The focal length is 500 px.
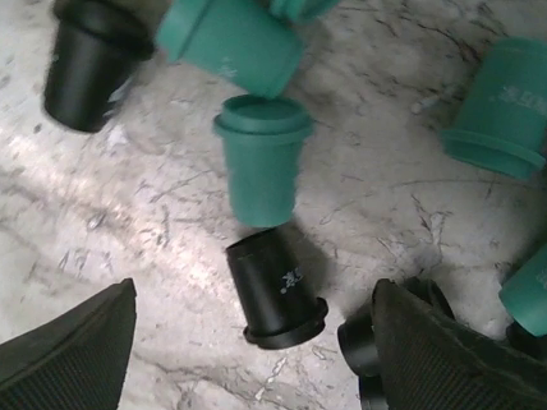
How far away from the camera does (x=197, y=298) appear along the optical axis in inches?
8.86

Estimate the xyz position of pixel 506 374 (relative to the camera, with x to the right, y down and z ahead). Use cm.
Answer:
(3.7, 2.7, 7.9)

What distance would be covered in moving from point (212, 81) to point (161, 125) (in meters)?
0.028

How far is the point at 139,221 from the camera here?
8.51 inches

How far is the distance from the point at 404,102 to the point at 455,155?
1.26 inches

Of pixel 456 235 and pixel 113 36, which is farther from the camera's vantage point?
pixel 456 235

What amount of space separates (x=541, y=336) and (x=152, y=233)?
6.59 inches

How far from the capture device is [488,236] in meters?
0.213

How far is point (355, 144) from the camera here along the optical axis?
204mm

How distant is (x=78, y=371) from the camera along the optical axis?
0.102 meters

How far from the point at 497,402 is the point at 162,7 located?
0.578 feet

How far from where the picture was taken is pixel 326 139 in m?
0.204

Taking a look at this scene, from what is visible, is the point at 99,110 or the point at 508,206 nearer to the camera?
the point at 99,110

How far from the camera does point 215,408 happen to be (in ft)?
0.792

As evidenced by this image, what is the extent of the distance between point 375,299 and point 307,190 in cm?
7.5

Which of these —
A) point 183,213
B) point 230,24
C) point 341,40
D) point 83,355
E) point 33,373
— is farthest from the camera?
point 183,213

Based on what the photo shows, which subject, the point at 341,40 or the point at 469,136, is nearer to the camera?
the point at 469,136

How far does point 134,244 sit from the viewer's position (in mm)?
219

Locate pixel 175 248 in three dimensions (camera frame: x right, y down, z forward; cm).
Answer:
(-4.3, 1.9, 21.9)

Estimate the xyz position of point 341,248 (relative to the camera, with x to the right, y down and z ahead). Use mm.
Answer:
(29, 19, 217)

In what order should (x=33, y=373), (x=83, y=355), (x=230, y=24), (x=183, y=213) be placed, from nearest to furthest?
(x=33, y=373), (x=83, y=355), (x=230, y=24), (x=183, y=213)

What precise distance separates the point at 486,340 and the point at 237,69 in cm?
11.8

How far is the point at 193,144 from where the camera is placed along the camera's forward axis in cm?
20.7
